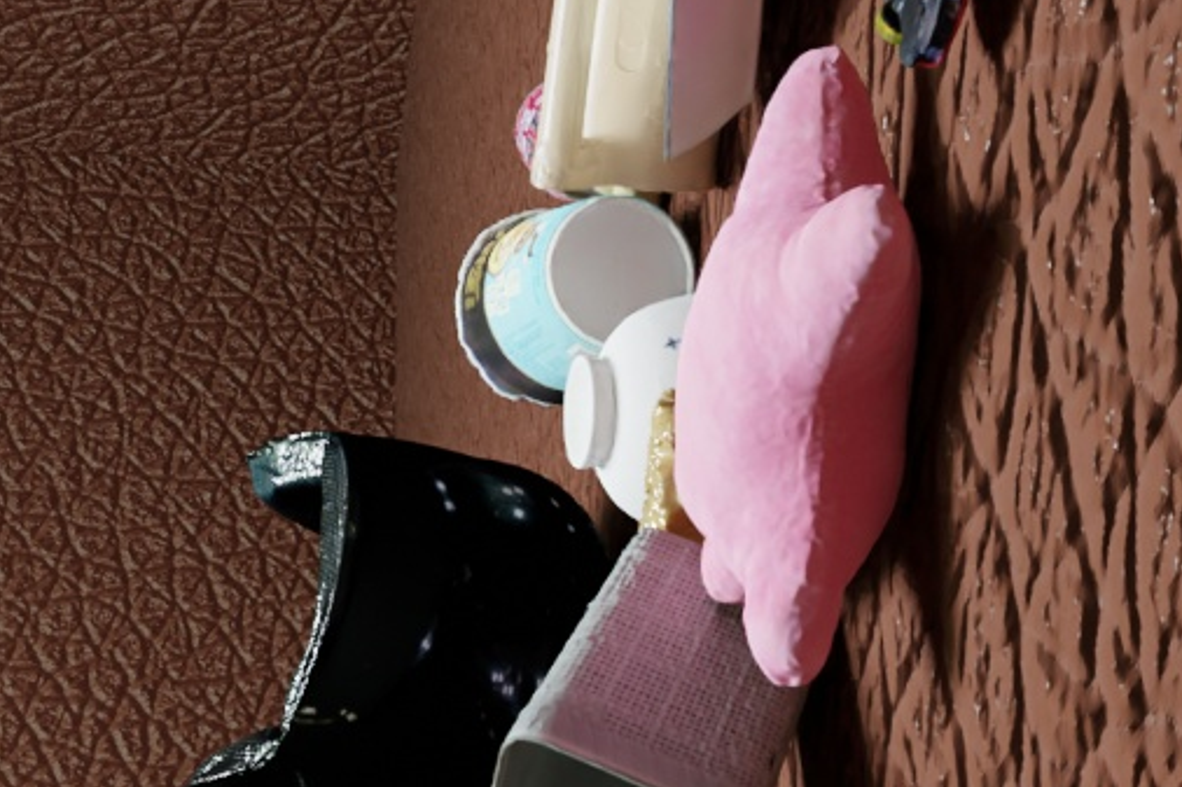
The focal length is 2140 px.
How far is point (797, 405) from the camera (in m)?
0.66
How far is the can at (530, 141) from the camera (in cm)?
123.2
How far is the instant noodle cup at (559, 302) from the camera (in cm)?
108.1
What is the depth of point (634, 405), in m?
0.91
